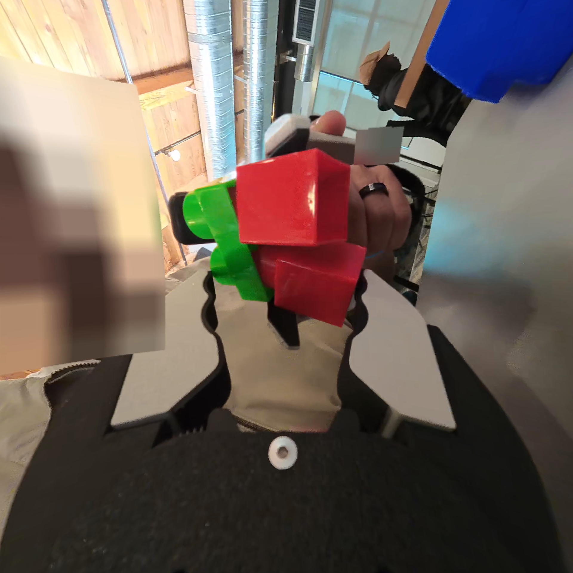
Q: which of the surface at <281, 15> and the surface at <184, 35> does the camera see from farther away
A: surface at <281, 15>
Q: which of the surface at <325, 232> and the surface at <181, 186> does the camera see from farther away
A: surface at <181, 186>
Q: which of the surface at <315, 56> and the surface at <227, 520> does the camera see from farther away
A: surface at <315, 56>
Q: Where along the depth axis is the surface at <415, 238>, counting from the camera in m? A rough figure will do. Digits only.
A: 3.4
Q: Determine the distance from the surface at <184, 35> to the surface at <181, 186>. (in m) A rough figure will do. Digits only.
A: 1.6
